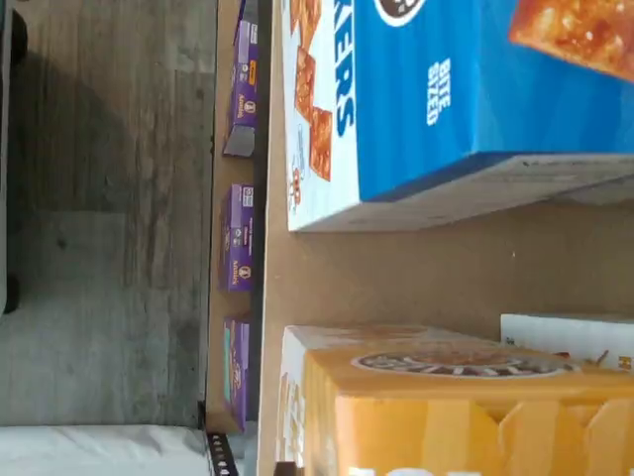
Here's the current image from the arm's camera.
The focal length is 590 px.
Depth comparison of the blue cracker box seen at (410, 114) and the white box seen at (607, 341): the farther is the white box.
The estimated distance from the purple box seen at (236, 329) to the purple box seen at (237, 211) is 6.4 in.
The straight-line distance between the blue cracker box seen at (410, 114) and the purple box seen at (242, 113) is 25.8 in.
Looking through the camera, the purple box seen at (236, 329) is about 31.7 in away.
